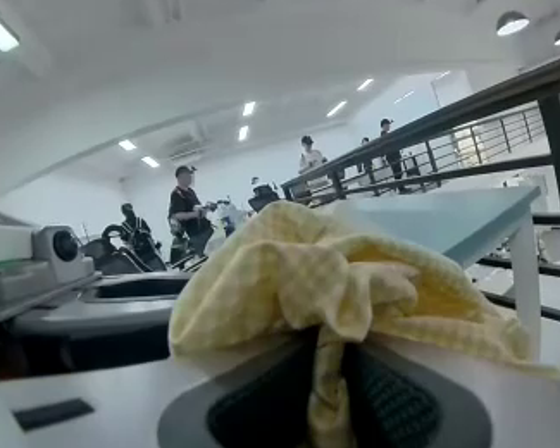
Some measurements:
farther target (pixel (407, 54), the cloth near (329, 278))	pixel (407, 54)
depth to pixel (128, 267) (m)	1.67
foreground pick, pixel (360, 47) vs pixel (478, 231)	pixel (478, 231)
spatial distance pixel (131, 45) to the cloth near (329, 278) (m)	3.78
